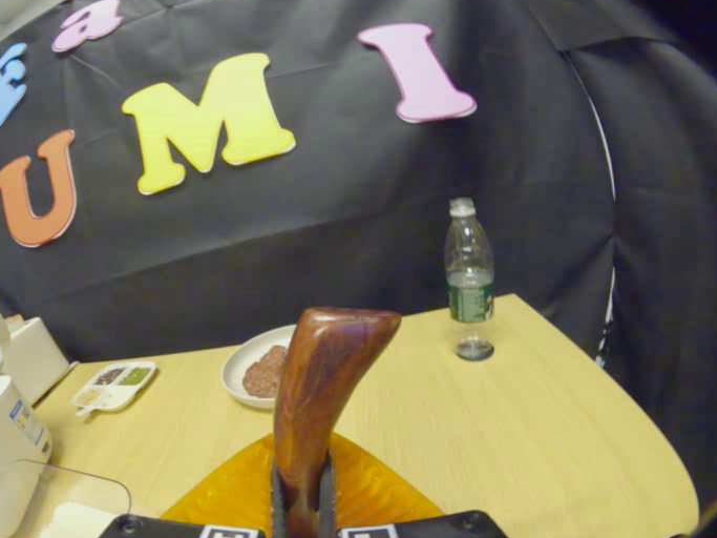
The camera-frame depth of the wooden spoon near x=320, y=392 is 8.7 cm.
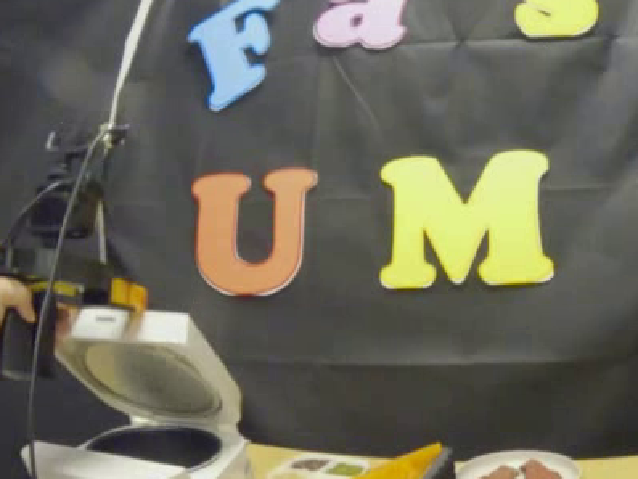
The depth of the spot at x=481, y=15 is 106.3 cm.
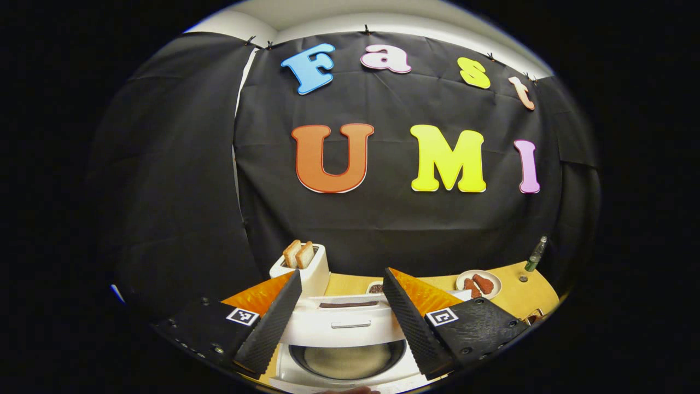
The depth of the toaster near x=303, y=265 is 43.5 cm.
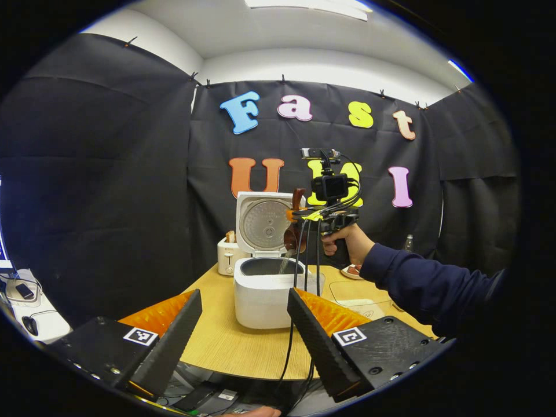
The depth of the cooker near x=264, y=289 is 35.9 cm.
